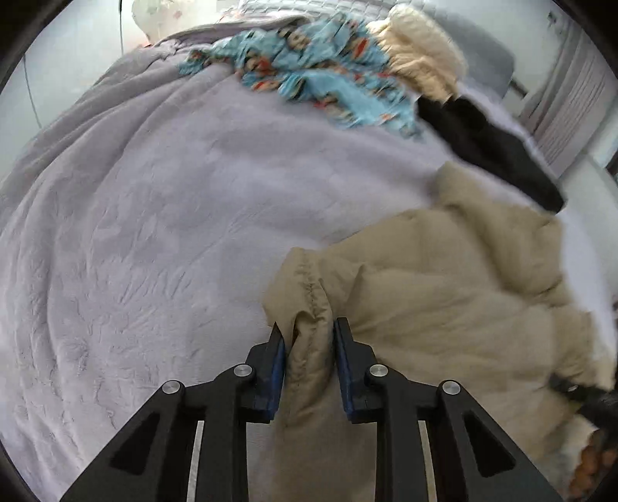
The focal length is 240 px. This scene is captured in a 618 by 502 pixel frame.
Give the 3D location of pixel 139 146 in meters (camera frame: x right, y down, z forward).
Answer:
(-0.213, -0.145, 0.218)

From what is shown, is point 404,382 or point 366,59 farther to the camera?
point 366,59

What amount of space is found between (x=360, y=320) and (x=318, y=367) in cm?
4.6

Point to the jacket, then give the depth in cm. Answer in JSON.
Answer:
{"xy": [444, 278], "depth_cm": 15.1}

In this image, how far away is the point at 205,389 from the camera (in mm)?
70

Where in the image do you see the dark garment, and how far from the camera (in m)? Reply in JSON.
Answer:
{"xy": [487, 147], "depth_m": 0.336}

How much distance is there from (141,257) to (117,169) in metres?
0.143

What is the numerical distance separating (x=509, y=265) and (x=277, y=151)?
259mm

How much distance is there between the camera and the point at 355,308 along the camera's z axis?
14.2 cm

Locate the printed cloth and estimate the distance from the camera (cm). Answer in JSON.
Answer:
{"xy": [325, 73], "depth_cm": 26.0}

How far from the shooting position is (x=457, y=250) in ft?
0.533

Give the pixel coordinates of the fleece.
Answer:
[421,54]

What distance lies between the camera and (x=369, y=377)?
0.073 m

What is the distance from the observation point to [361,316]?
142 mm

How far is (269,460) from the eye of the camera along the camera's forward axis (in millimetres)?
96

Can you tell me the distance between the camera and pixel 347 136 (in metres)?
0.254

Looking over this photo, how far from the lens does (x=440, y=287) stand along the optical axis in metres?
0.148

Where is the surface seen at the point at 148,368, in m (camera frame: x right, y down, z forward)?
(-0.100, 0.065, 0.114)

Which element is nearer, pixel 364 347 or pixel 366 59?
pixel 364 347

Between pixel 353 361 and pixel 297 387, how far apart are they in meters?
0.036

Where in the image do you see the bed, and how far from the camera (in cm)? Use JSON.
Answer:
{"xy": [155, 232], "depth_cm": 16.5}

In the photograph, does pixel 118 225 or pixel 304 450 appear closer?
pixel 304 450
